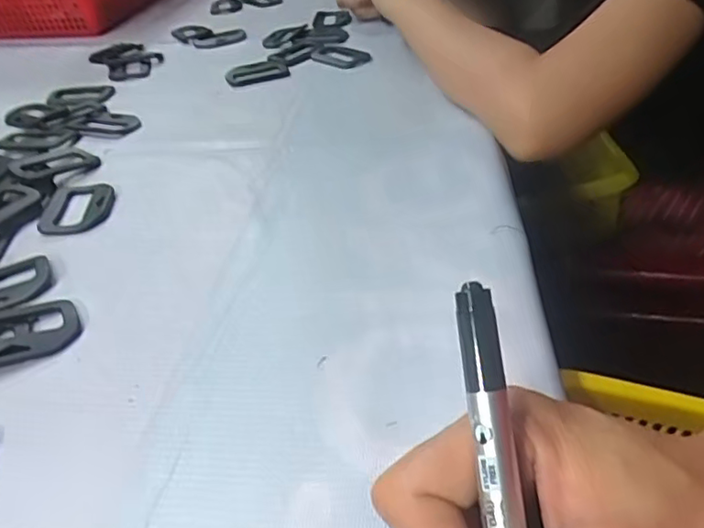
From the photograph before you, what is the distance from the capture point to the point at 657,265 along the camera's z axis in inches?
26.66

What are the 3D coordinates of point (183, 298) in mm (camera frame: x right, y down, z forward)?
(-92, 19, 330)

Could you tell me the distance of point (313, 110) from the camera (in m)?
0.511

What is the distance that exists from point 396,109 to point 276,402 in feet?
0.975

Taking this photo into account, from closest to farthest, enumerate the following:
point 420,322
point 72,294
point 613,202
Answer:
point 420,322 → point 72,294 → point 613,202

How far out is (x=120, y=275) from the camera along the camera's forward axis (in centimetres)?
35.2

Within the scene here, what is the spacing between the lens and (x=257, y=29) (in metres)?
0.834

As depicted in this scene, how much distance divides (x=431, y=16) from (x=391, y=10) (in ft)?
0.188

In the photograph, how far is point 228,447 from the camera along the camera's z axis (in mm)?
248

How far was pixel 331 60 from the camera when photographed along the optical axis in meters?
0.614

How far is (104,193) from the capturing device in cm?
42.2

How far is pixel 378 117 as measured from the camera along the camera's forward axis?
477mm

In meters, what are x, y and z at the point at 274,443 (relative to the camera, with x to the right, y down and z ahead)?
(-0.032, 0.074, 0.248)

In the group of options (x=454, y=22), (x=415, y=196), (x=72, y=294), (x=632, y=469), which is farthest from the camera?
(x=454, y=22)

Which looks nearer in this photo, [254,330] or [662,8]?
[254,330]

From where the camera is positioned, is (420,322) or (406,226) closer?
(420,322)

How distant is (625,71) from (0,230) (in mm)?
459

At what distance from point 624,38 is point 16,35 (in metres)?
0.677

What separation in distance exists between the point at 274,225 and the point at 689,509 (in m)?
0.275

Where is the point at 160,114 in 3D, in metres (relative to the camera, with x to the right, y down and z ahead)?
(-0.171, -0.134, 0.540)

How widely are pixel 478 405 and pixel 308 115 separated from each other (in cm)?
39.4

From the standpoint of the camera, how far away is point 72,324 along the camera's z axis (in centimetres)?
31.1

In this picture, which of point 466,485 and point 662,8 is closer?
point 466,485
